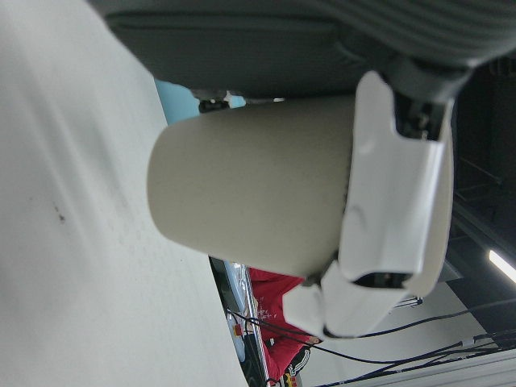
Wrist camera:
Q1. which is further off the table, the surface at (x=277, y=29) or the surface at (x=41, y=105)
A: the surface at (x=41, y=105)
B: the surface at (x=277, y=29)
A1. B

